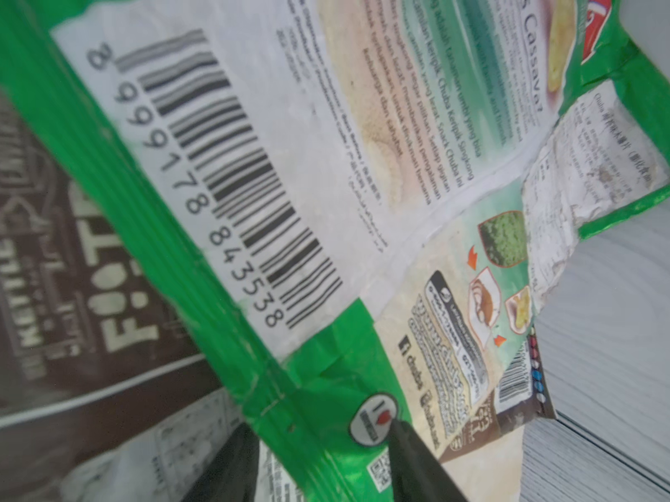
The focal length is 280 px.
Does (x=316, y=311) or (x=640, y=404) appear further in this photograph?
(x=640, y=404)

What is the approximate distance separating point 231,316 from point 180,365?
0.75 inches

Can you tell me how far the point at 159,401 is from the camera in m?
0.07

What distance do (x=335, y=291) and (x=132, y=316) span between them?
5.1cm

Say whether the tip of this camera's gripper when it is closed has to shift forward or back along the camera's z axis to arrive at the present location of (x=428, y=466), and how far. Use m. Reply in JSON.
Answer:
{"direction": "back", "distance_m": 0.023}

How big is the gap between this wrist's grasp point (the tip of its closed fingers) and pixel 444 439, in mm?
61

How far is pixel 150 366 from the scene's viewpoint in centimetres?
6.6

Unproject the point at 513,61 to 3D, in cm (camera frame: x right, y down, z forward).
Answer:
(7.3, -7.2, 12.3)

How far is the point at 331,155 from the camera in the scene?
8.2 centimetres

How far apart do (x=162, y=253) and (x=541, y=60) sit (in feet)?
0.56

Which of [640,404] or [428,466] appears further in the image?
[640,404]

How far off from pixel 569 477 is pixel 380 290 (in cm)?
32.3

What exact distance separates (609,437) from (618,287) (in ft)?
0.40

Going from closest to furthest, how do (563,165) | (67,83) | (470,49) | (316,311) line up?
(67,83) → (316,311) → (470,49) → (563,165)

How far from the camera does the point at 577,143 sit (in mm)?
193

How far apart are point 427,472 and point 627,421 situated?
26.5 cm

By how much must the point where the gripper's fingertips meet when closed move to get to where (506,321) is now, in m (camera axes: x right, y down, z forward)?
(0.089, -0.022, 0.051)

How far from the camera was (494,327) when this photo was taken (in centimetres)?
13.7

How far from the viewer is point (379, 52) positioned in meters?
0.09

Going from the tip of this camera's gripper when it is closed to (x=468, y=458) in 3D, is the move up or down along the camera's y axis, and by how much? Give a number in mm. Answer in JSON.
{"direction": "down", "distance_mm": 81}

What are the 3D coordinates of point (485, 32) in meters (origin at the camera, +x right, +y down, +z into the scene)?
(0.055, -0.075, 0.111)

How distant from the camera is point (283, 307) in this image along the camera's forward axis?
7.4 centimetres

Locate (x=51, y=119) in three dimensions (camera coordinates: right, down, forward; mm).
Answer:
(-54, -23, 53)

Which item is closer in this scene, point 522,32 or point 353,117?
point 353,117

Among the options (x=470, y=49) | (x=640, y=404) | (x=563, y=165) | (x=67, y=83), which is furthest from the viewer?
(x=640, y=404)

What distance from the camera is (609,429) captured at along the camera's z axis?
230mm

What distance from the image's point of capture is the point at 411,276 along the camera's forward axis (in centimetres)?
10.4
